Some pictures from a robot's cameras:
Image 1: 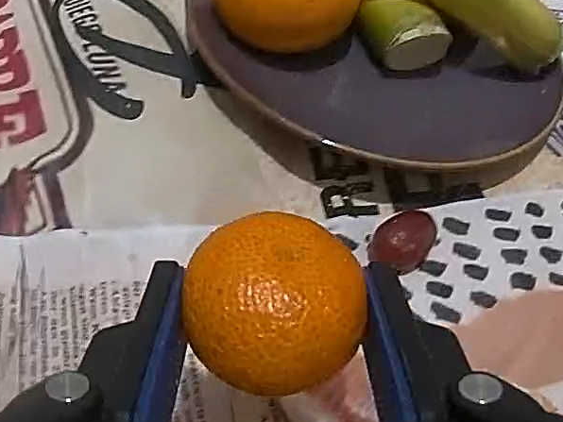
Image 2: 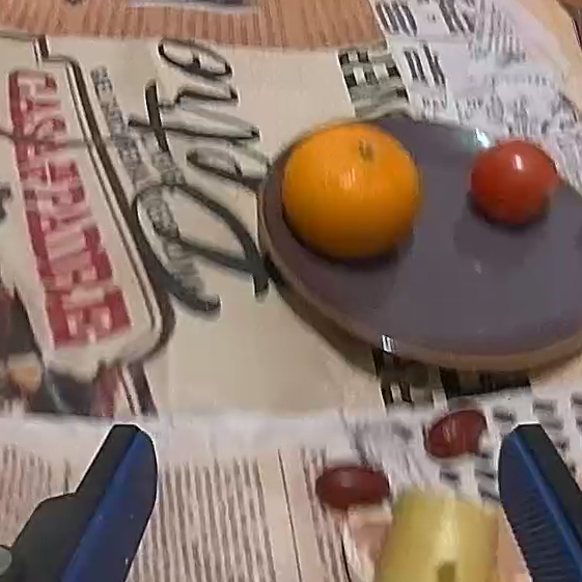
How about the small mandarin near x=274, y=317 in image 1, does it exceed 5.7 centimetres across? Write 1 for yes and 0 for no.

0

